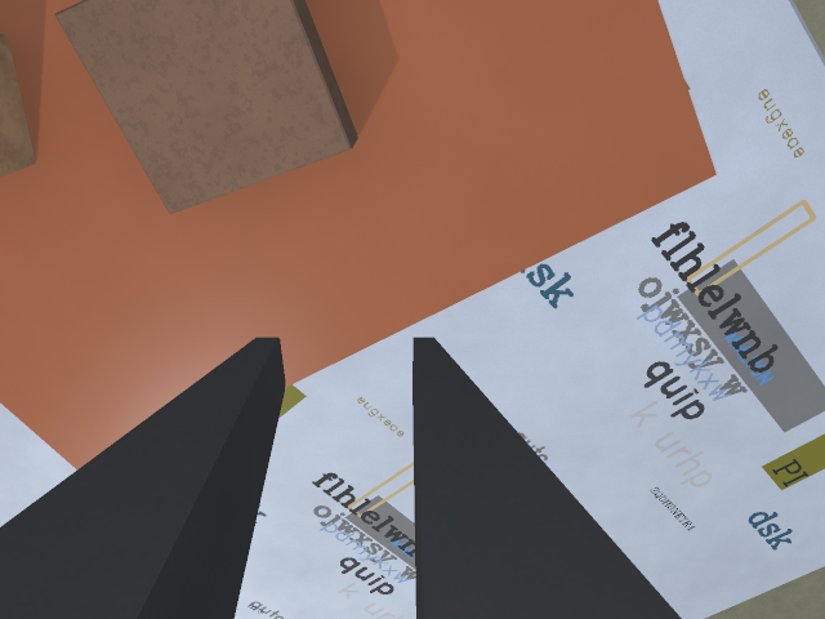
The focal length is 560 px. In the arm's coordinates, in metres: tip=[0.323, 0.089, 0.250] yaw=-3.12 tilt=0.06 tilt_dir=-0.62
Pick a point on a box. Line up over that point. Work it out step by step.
Box: at (213, 89)
Where the gripper would land: (396, 157)
Offset right in the picture ≈ -0.066 m
Offset up in the picture ≈ 0.028 m
Picture right, in the arm's axes = (cos(yaw), sin(yaw)) = (cos(-3.12), sin(-3.12)) = (-1.000, -0.022)
Picture up, in the arm's axes = (-sin(yaw), cos(yaw)) = (0.022, -1.000)
Move = offset right · picture right + offset up · picture up = -0.066 · (-1.000, -0.022) + 0.028 · (0.022, -1.000) = (0.067, -0.027) m
Target = tip + move = (0.323, 0.089) + (0.067, -0.027) = (0.390, 0.062) m
Distance to move = √(0.067² + (-0.027)²) = 0.072 m
Lined up to begin with (within 0.02 m)? 0.072 ≥ 0.02, so no
